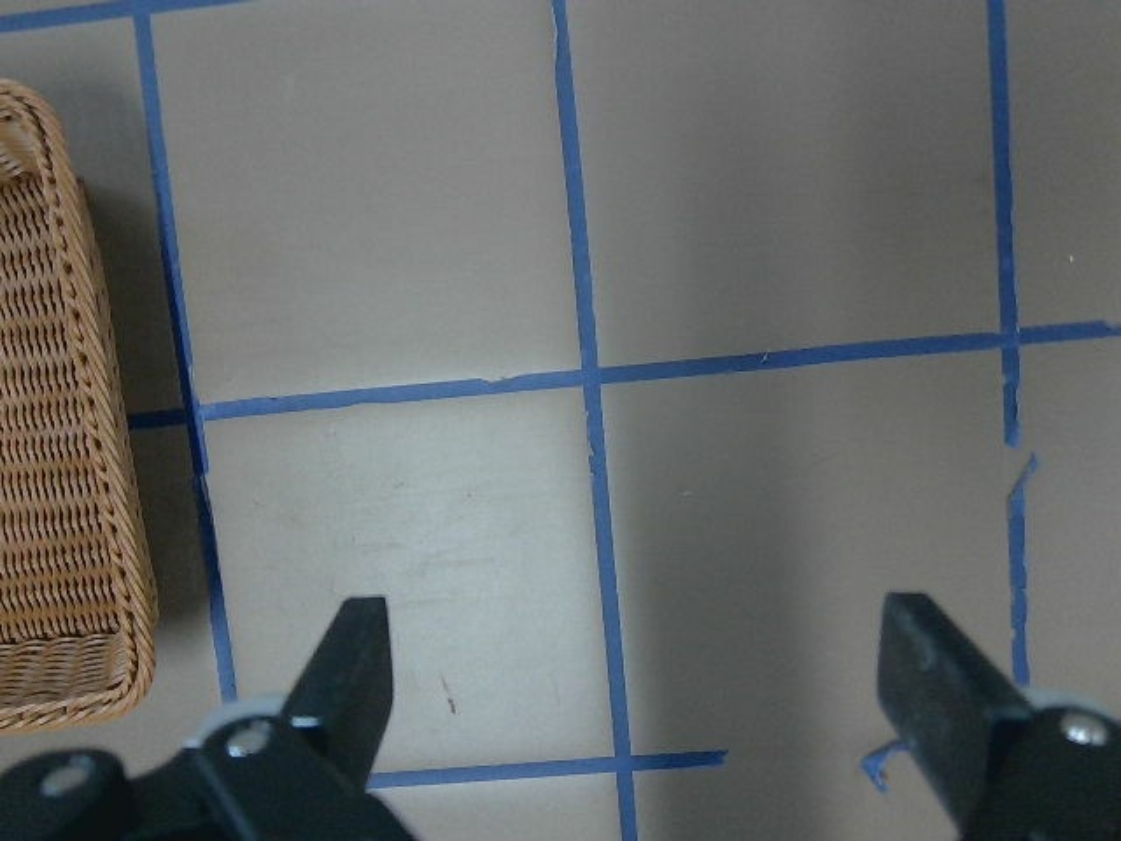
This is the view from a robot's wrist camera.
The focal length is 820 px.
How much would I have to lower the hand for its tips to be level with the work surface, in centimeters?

32.1cm

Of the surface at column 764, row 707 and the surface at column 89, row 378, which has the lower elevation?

The surface at column 764, row 707

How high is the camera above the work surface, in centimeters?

47.6cm

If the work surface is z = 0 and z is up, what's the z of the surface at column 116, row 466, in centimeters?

6.3cm

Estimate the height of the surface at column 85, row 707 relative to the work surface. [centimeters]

6.5cm

